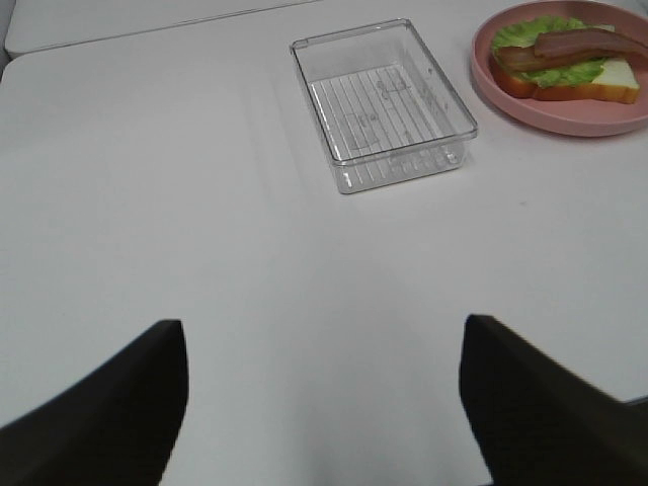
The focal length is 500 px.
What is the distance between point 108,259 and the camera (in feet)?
1.430

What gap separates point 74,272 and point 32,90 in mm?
285

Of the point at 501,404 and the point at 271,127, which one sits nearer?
the point at 501,404

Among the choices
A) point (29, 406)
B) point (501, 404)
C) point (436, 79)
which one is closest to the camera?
point (501, 404)

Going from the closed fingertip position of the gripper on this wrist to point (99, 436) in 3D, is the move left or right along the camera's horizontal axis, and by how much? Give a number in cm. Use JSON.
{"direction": "left", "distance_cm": 3.4}

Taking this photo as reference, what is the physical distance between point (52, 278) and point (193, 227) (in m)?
0.124

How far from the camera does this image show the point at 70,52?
25.03 inches

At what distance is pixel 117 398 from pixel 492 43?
1.818 feet

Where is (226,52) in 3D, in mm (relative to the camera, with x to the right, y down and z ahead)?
(-118, -207, 616)

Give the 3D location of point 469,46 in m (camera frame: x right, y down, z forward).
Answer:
(0.174, -0.206, 0.593)

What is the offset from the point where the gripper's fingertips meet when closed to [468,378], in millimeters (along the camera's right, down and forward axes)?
(34, 4, -5)

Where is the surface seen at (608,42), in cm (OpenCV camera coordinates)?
(28.7, -18.0, 50.7)

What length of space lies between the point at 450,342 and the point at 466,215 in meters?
0.124

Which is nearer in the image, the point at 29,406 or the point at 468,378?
the point at 468,378

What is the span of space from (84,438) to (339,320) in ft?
1.054

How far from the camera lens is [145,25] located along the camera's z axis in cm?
66.3

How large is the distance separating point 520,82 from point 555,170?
0.104 metres

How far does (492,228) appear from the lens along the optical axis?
0.431m

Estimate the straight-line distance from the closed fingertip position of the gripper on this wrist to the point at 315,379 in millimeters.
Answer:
252

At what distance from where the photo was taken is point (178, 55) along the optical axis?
24.33 inches

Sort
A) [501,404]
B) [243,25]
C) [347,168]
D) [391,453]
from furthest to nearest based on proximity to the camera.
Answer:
[243,25] > [347,168] > [391,453] > [501,404]

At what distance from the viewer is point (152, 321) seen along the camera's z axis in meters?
0.397

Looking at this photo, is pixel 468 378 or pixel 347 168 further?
pixel 347 168

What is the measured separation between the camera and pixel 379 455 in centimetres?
32.6

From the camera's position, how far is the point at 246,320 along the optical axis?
0.391 m

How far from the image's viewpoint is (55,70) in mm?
613

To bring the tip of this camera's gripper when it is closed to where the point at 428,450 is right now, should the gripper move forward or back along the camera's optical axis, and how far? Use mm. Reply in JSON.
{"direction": "forward", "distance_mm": 205}
